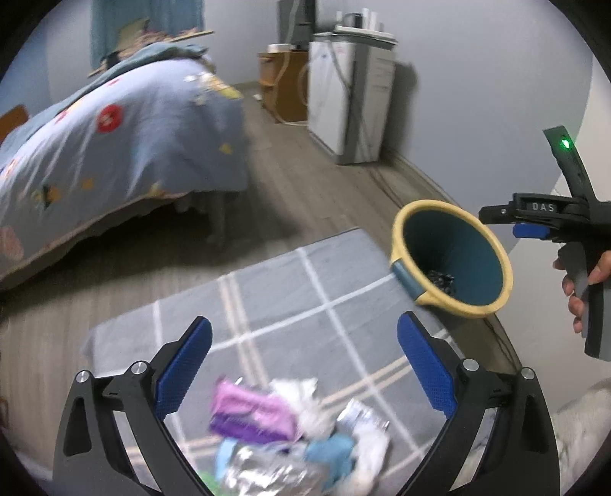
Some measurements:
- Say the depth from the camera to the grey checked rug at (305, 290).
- 33.6cm.
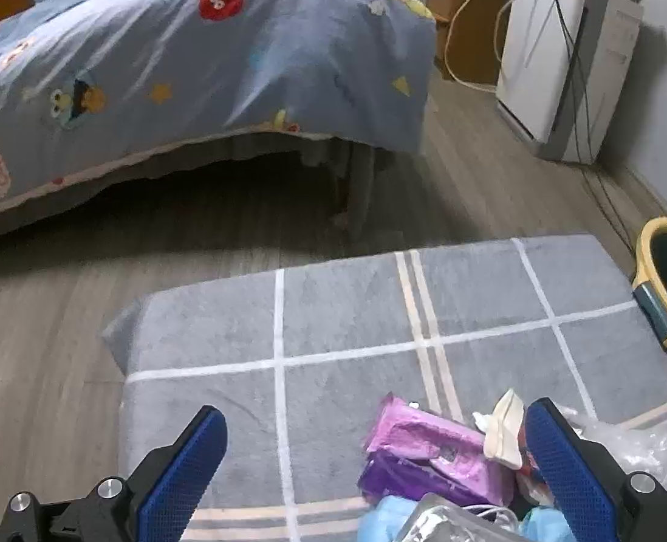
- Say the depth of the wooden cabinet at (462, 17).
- 116.9cm.
